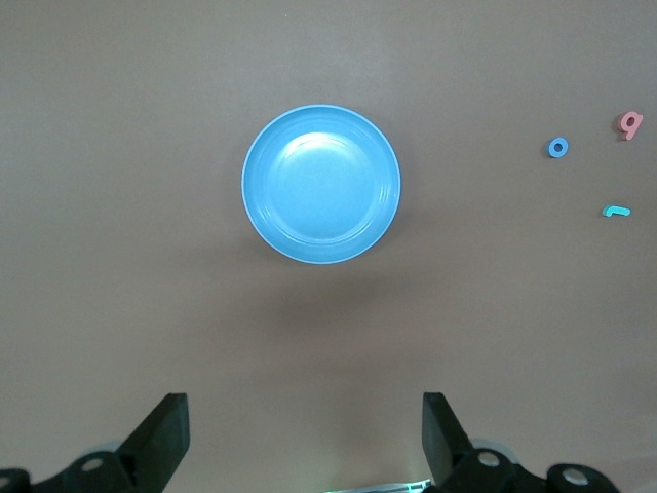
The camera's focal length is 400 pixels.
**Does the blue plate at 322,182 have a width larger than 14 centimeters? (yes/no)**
yes

